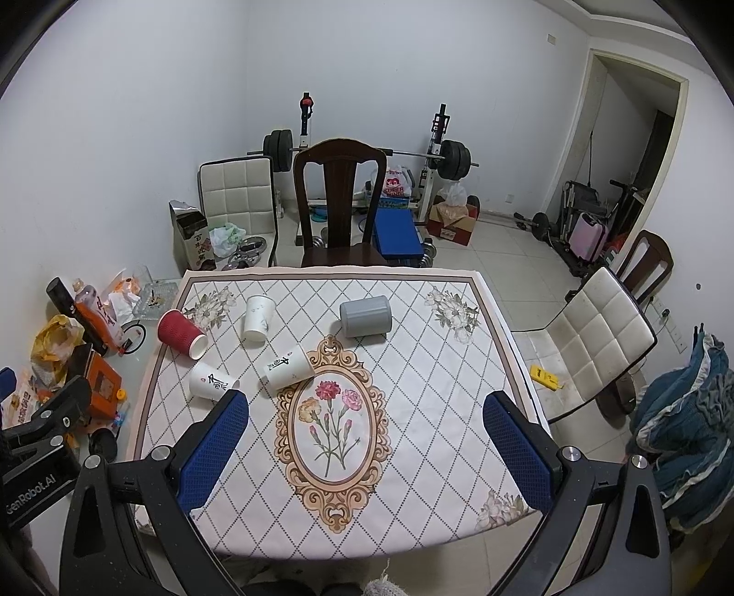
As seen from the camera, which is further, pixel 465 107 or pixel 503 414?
pixel 465 107

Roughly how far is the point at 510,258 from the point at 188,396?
244.8 centimetres

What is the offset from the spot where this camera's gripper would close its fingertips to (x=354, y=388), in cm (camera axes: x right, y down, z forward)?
(-2.3, 11.8, 42.5)

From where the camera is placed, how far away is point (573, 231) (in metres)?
2.199

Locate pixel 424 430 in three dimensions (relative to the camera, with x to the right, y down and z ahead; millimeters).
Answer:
(114, 231, 503)

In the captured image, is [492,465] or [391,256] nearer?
[492,465]

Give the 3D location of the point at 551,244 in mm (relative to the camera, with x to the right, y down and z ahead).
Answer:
(1953, -698, 2447)

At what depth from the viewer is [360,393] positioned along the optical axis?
21.55 inches

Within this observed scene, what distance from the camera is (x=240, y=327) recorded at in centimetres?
62.7

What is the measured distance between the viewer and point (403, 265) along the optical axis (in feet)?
5.861

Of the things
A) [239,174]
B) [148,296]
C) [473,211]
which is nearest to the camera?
[148,296]

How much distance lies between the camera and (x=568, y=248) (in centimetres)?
232.1

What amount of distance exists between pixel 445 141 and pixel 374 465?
212.0cm

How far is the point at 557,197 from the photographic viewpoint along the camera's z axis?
238.3 centimetres

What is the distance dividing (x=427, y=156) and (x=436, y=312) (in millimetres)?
1639

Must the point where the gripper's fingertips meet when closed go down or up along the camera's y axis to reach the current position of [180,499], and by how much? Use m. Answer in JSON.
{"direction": "down", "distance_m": 0.018}

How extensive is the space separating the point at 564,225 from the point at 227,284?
3.077 meters

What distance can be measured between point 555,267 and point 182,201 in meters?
2.904

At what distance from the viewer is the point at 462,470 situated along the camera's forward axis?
0.449 meters

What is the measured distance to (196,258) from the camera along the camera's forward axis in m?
1.069

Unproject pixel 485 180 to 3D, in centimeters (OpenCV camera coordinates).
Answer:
(114.7, -125.1, 232.7)

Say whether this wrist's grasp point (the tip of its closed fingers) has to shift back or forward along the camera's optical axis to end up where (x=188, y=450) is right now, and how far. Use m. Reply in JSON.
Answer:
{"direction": "back", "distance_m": 0.061}

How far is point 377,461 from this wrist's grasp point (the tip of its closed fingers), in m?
0.403

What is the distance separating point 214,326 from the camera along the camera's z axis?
61.9 centimetres

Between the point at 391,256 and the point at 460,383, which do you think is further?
the point at 391,256

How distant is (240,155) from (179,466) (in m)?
2.247

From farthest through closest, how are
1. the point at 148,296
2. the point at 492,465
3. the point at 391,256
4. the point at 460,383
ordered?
1. the point at 391,256
2. the point at 148,296
3. the point at 460,383
4. the point at 492,465
